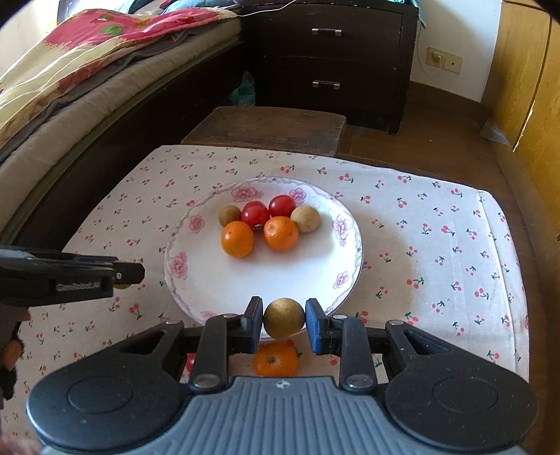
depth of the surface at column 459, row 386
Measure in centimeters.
4.6cm.

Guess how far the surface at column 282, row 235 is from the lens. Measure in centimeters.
I'd estimate 24.6cm.

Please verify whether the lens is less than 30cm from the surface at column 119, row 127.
No.

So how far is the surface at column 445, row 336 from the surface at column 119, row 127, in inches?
About 22.5in.

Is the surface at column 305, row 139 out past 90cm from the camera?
No.

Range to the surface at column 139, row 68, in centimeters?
Close to 37.2cm.

